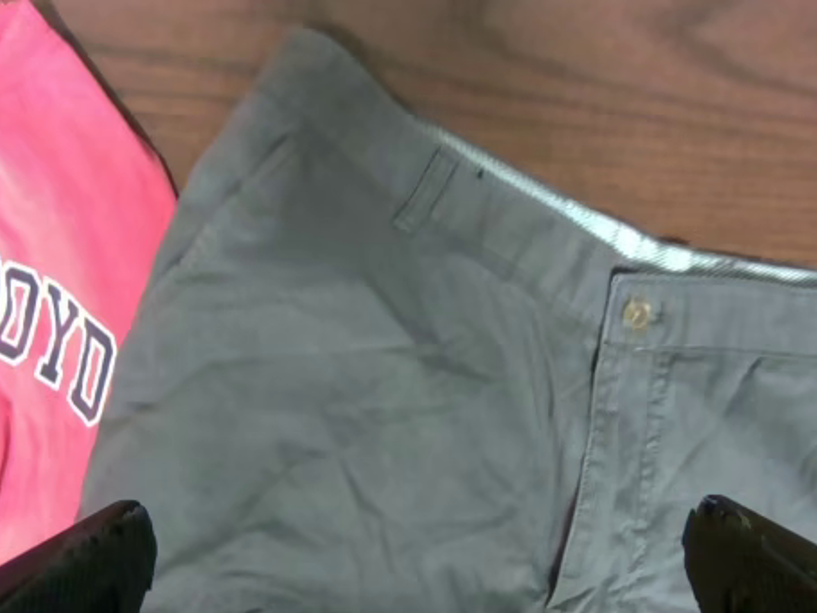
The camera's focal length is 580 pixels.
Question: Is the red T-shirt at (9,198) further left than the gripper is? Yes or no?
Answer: Yes

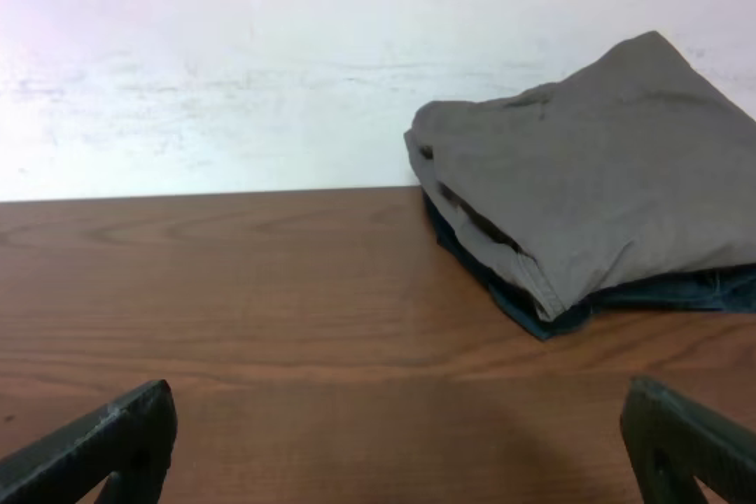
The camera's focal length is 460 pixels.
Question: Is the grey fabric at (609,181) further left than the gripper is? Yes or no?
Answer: No

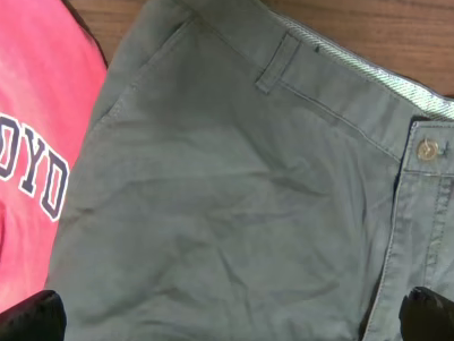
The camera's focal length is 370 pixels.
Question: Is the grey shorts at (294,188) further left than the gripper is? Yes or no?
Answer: No

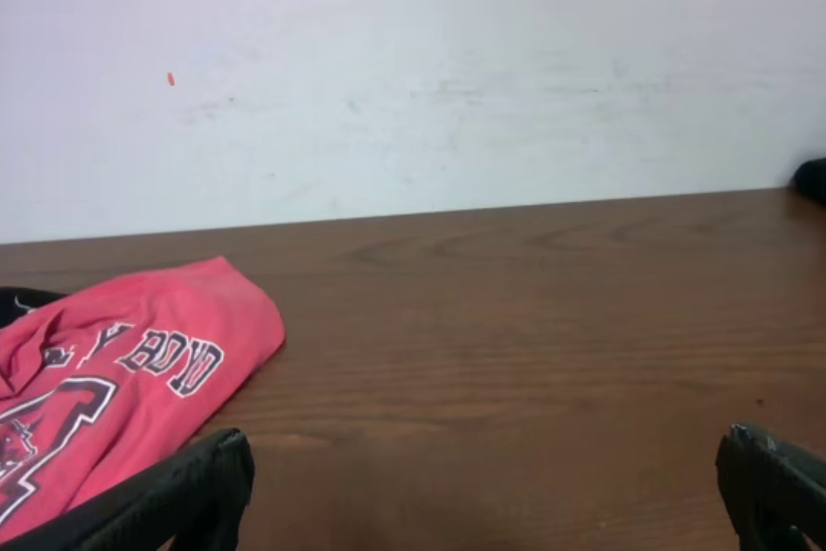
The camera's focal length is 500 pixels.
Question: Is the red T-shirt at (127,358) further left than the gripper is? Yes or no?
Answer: Yes

